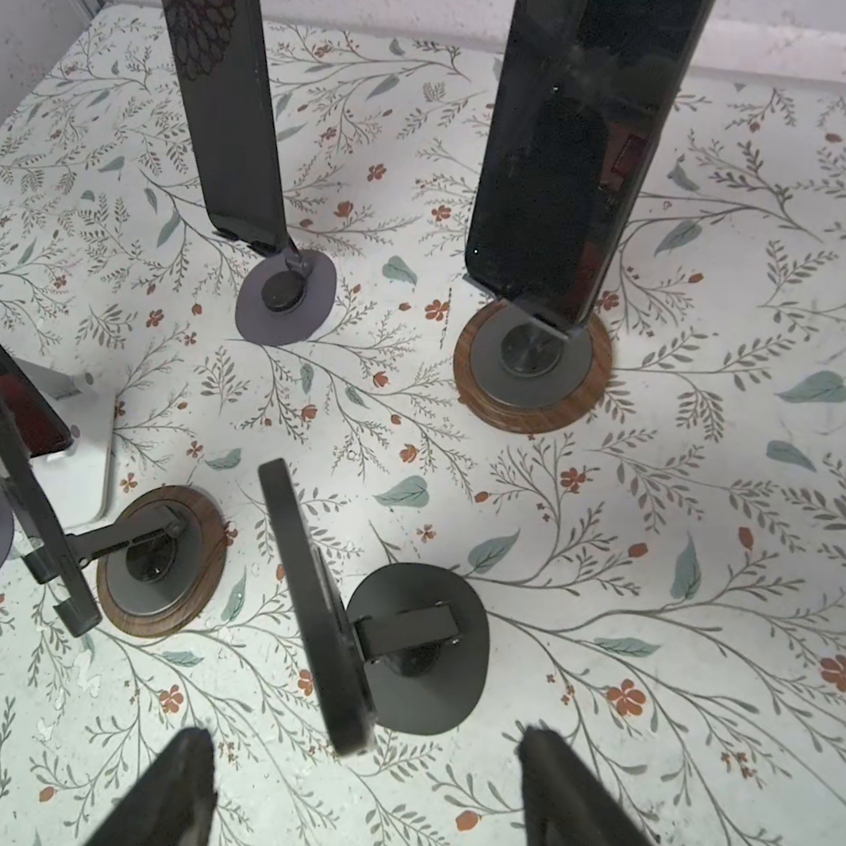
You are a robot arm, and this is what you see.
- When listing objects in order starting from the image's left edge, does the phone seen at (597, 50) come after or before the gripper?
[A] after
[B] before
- A
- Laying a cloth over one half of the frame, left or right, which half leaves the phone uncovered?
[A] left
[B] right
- A
